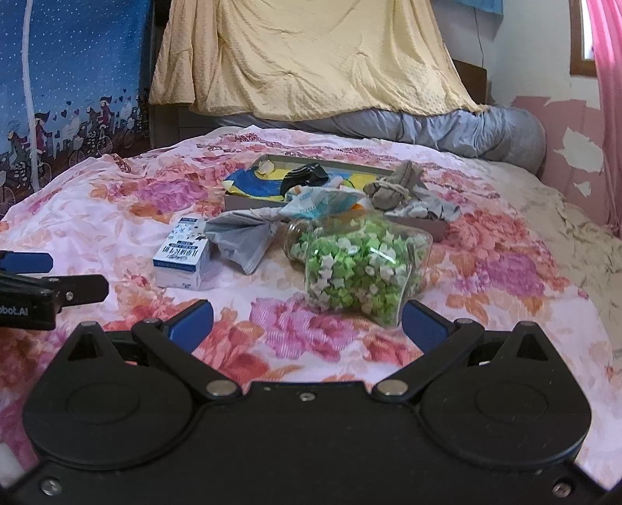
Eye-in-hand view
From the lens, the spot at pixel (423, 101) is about 108.4 centimeters away.
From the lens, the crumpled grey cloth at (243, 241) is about 33.8 centimeters away.
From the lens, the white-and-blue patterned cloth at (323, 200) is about 34.6 centimeters away.
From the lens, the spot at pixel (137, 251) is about 34.3 centimeters away.
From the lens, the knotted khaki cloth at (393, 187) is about 40.4 centimeters away.
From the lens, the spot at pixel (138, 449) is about 3.8 centimeters away.
